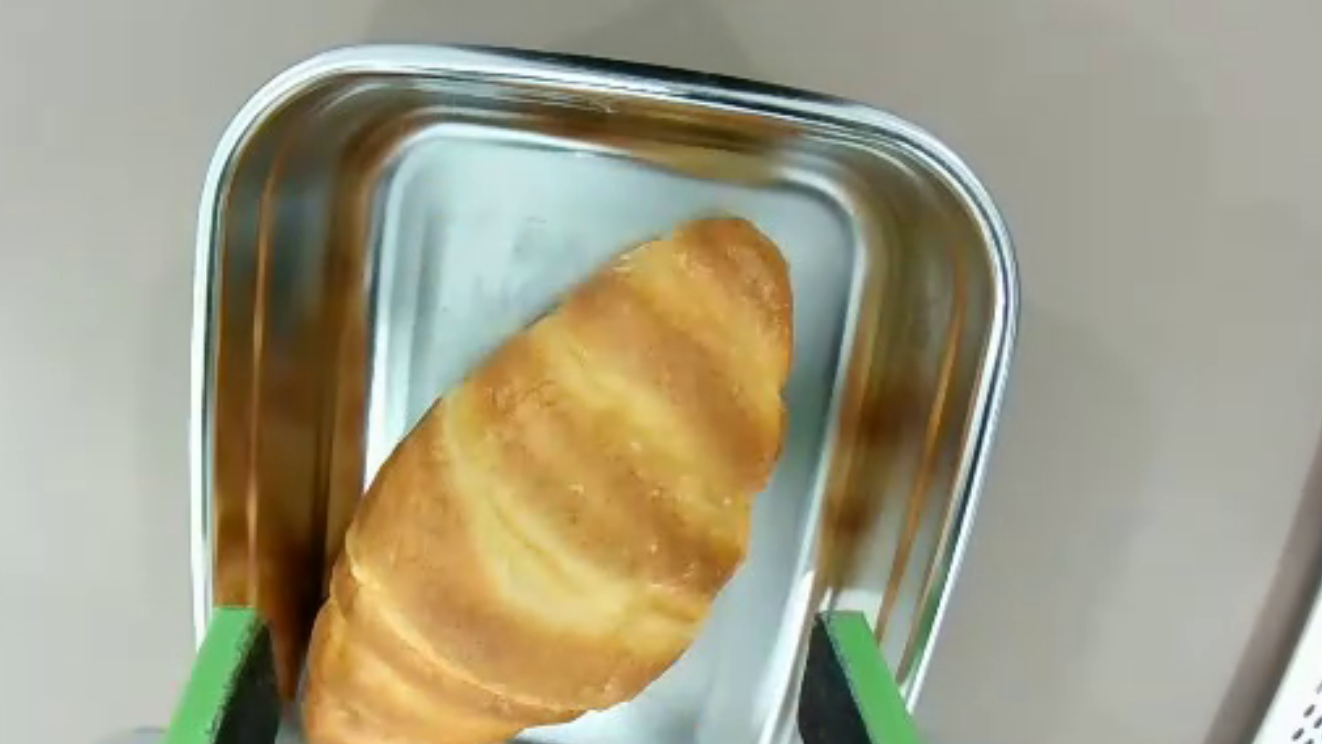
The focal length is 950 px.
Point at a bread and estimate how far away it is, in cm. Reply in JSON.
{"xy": [561, 491], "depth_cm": 15.7}
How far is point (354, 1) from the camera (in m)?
0.183
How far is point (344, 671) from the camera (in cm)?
18.3
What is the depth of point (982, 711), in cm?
20.5
